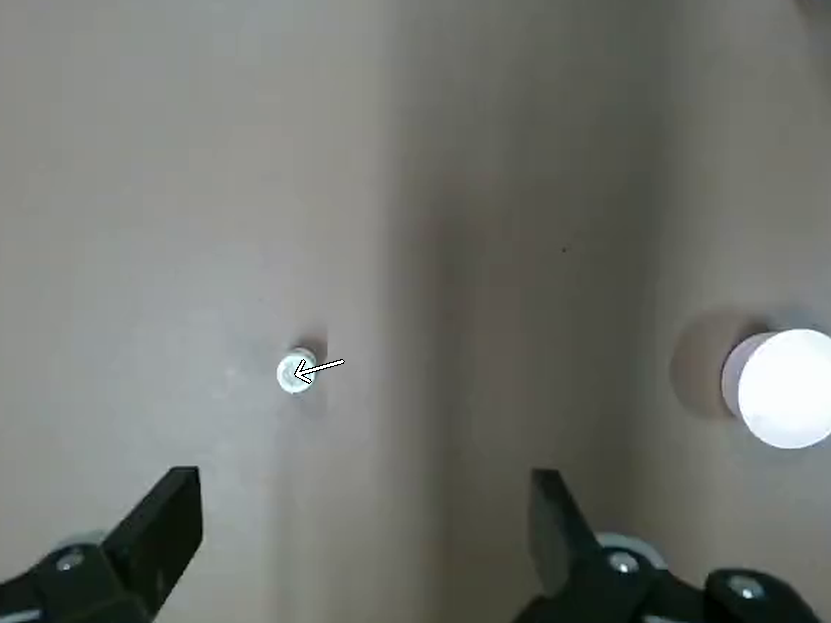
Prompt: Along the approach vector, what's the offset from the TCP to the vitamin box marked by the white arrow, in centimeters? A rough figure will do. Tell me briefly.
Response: Roughly 34 centimetres ahead of the tips.

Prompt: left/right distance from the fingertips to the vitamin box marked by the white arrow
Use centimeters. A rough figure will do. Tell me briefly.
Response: 9 centimetres to the left, approximately.

